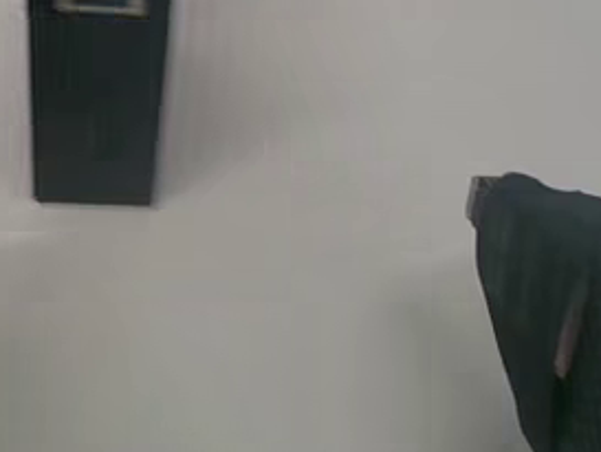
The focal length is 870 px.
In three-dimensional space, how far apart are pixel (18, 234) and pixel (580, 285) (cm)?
Best guess: 7.3 centimetres.
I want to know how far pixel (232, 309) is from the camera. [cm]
Its depth is about 11.5 centimetres.
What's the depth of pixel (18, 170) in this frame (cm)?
Approximately 12.7 centimetres.
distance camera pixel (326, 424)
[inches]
It's roughly 4.1 inches from the lens.
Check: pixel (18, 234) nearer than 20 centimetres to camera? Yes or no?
yes
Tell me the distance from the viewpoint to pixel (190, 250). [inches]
Roughly 4.8 inches.
